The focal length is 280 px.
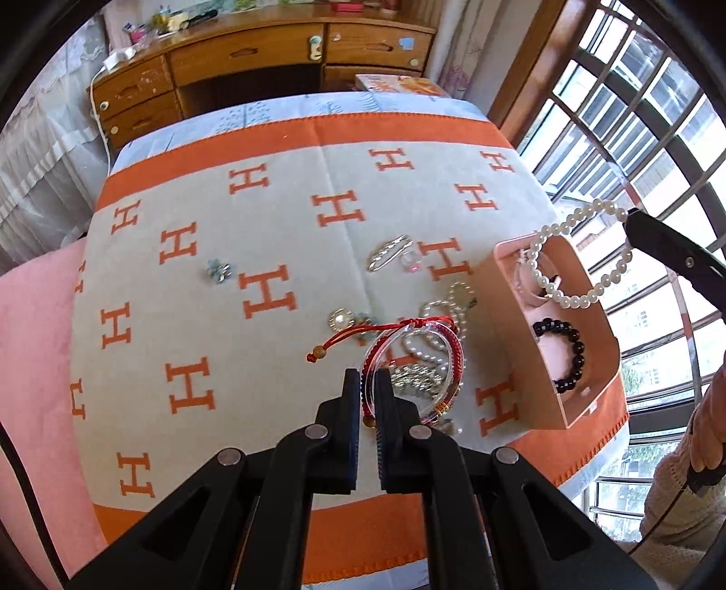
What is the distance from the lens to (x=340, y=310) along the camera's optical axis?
23.7 cm

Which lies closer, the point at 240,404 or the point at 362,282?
the point at 240,404

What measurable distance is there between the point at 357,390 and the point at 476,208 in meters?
0.285

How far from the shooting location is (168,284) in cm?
22.6

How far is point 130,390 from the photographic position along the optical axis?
186mm

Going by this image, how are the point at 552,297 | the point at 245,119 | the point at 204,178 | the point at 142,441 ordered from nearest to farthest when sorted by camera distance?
the point at 142,441, the point at 552,297, the point at 204,178, the point at 245,119

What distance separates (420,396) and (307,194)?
0.228 metres

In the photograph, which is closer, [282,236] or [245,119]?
[282,236]

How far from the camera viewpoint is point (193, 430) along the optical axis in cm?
18.6

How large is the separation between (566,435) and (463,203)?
11.56 inches

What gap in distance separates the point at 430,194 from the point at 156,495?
426 millimetres

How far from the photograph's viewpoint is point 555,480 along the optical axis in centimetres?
19.9

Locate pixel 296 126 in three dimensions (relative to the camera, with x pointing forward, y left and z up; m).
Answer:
(0.318, 0.089, 0.248)

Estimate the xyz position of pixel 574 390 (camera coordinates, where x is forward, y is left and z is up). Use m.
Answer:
(0.228, -0.232, -0.091)

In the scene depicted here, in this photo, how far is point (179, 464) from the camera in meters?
0.173

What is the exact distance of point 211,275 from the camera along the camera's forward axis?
232 mm

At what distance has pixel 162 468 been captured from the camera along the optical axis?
6.63 inches

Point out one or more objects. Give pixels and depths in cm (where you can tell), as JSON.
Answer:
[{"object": "silver pin", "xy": [389, 251], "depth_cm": 26.3}, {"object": "red cord bracelet", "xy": [453, 359]}, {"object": "flower brooch", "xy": [221, 269], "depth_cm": 23.4}, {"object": "pink ring", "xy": [411, 262]}, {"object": "pink jewelry box", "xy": [508, 290], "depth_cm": 21.5}, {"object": "clear bangle", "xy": [386, 344]}]
